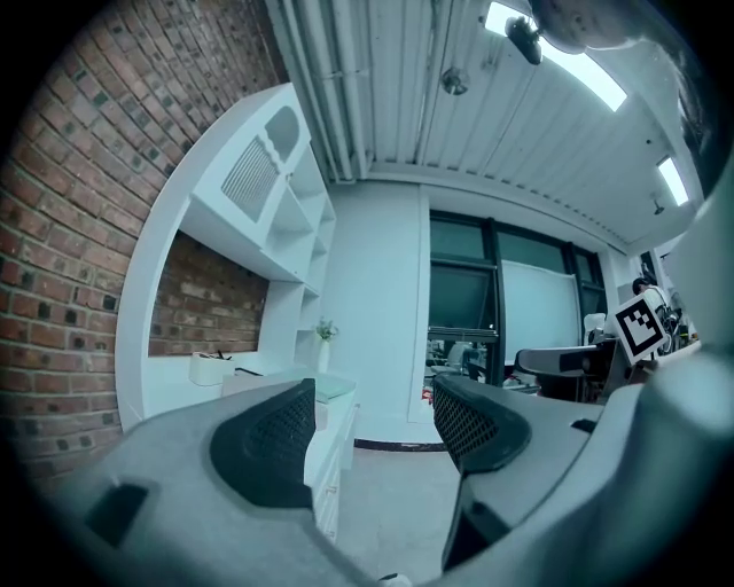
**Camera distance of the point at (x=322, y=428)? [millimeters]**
Depth: 380 millimeters.

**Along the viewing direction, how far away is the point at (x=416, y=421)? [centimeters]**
The camera is 125.5 centimeters from the point at (x=416, y=421).

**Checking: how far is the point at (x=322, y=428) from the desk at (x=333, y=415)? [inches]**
Approximately 3.7 inches.

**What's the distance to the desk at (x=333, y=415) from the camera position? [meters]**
Close to 0.470 meters.

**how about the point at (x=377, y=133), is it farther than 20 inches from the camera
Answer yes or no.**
Yes

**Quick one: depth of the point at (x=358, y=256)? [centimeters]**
Looks like 155.3 centimeters.

